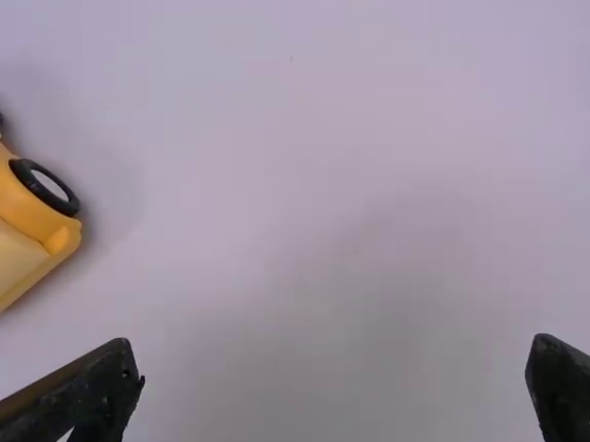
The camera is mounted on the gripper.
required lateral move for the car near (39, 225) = left
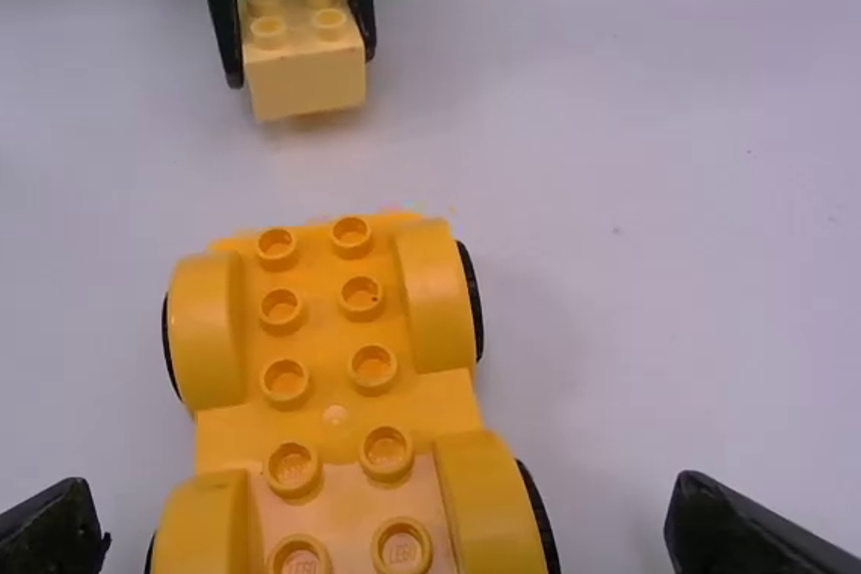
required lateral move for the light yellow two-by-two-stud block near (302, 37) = left
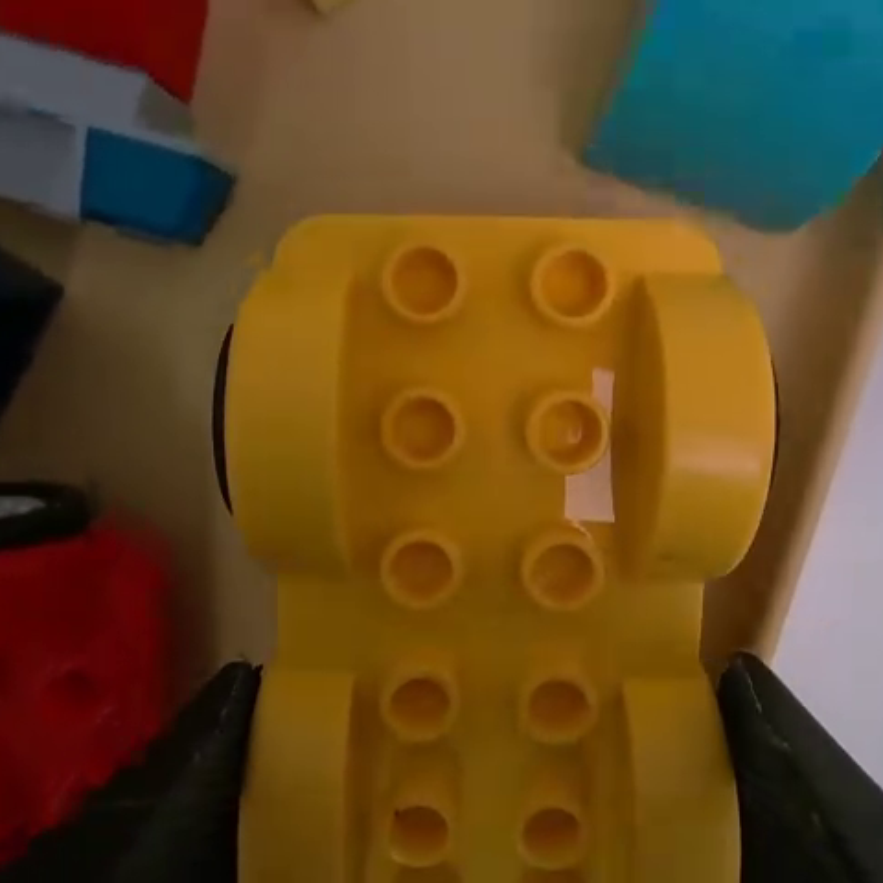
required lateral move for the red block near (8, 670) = left
